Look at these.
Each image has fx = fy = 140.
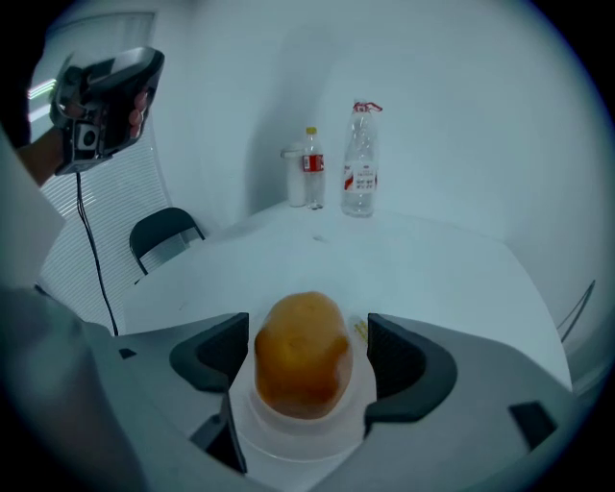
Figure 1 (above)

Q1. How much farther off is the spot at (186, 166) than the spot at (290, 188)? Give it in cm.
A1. approximately 27.1 centimeters

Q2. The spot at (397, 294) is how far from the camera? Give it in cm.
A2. approximately 18.1 centimeters

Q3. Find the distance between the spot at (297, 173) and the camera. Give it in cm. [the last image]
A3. approximately 45.2 centimeters

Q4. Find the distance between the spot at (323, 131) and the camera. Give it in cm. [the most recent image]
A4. approximately 39.3 centimeters

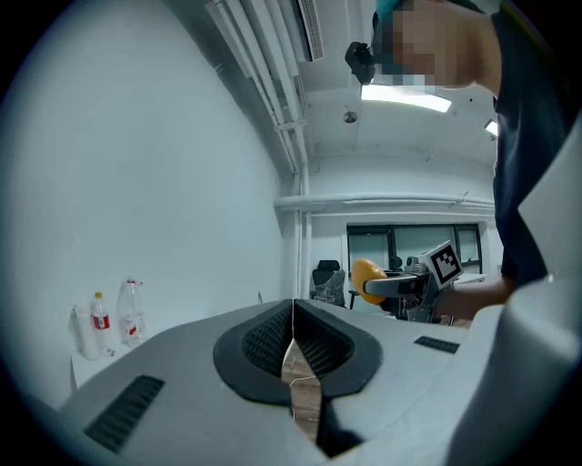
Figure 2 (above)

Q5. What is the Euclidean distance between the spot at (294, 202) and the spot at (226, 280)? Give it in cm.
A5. approximately 138.1 centimeters

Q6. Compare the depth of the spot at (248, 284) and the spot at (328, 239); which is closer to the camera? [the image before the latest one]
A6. the spot at (248, 284)

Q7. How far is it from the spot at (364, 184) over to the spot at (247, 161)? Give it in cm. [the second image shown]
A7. approximately 190.9 centimeters

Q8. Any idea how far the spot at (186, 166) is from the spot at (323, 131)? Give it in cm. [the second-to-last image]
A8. approximately 96.5 centimeters

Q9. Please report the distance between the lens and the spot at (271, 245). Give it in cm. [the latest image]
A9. approximately 195.2 centimeters

